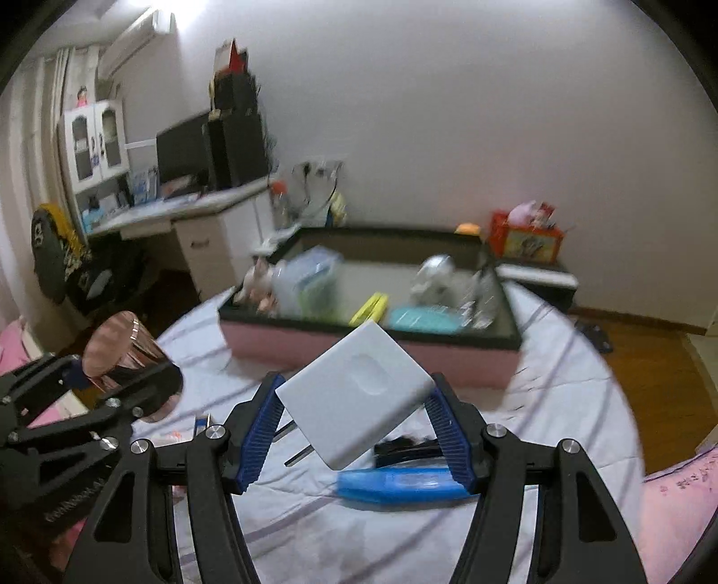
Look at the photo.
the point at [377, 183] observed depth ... 124cm
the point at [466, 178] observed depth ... 111cm
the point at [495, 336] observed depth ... 19cm
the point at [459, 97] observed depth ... 90cm
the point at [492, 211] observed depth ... 117cm
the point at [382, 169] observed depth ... 119cm
